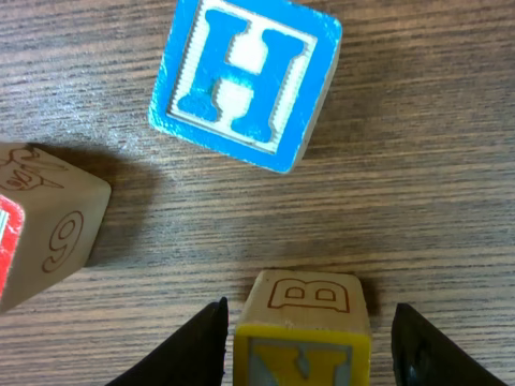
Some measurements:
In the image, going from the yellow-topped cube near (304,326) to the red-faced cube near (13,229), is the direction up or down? Up
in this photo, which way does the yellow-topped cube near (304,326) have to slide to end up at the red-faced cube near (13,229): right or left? Left
